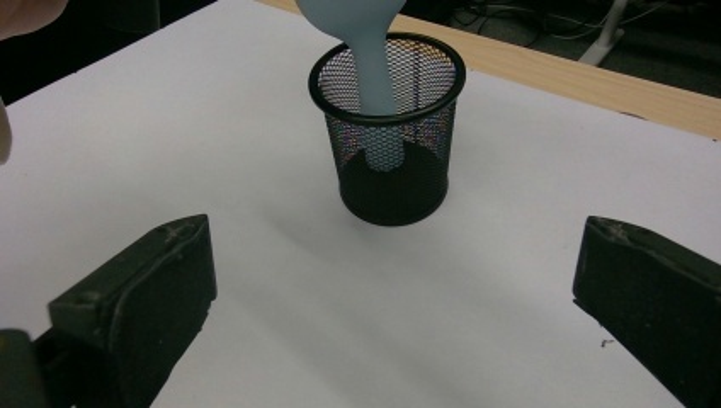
Prompt: Now find how far the white sheet at pixel (170, 135) is from the pale blue brush handle at pixel (366, 58). Give it in cm. Digits only.
Response: 23.0

Prompt: The white sheet at pixel (170, 135) nearer to the lens than the surface at (414, 141)?
Response: no

Prompt: Let me know whether the pale blue brush handle at pixel (366, 58) is farther from the camera than 10 centimetres.
Response: yes

Prompt: What's the length of the vector from the surface at (363, 102) to the surface at (111, 221)? Give it in cm. Digits only.
Response: 22.2

Prompt: From the camera's point of view, which is nearer: the surface at (216, 340) or the surface at (92, 107)?
Response: surface at (216, 340)

